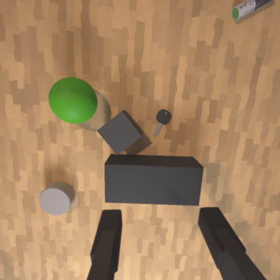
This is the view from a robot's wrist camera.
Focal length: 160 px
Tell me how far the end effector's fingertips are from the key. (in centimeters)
approx 16.6 cm

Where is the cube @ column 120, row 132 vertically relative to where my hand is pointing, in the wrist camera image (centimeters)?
Target offset 0.6 cm up.

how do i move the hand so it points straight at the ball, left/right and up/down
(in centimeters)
8.1 cm to the left and 4.5 cm up in the end effector's frame.

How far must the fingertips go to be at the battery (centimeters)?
It's 25.4 cm.

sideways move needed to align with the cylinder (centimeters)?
Roughly 13.2 cm to the left for the cylinder.

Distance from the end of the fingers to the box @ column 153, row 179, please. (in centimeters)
About 12.7 cm from the box @ column 153, row 179.

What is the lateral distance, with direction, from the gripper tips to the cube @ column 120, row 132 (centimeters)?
About 3.2 cm to the left, I think.

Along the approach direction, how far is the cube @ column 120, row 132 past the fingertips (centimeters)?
Estimated 12.7 cm.

